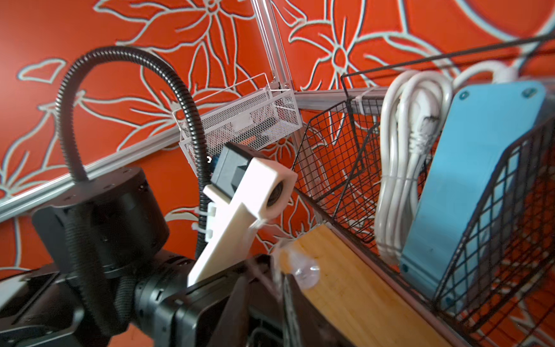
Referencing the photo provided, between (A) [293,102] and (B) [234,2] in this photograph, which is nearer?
(A) [293,102]

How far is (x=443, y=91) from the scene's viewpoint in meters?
0.196

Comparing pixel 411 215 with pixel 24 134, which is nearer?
pixel 411 215

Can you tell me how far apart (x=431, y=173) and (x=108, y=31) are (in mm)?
609

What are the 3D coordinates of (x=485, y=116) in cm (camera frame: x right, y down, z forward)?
(15.1, -3.9, 16.2)

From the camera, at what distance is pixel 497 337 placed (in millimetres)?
337

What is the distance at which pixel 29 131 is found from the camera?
41.8 centimetres

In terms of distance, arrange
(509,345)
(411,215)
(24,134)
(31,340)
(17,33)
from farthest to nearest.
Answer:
(24,134) > (17,33) > (509,345) > (411,215) > (31,340)

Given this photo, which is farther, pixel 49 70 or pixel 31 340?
pixel 49 70

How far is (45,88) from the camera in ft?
1.341

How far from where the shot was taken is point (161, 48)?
1.530ft

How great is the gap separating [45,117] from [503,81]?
70.7 centimetres

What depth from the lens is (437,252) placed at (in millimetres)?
181

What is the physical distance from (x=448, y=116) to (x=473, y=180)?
0.172 ft

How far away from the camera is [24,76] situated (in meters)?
0.392

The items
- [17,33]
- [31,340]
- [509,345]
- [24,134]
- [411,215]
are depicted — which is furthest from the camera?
[24,134]

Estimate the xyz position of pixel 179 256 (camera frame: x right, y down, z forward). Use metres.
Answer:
(-0.089, 0.070, 0.193)

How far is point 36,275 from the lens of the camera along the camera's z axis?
0.169m

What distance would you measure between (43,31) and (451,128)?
0.673 meters

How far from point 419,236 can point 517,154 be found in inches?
3.39

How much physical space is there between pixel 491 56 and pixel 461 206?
5.47 inches

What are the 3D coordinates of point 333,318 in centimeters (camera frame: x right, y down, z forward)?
(11.8, 28.5, 47.1)

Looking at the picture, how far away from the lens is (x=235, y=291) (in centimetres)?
8.4
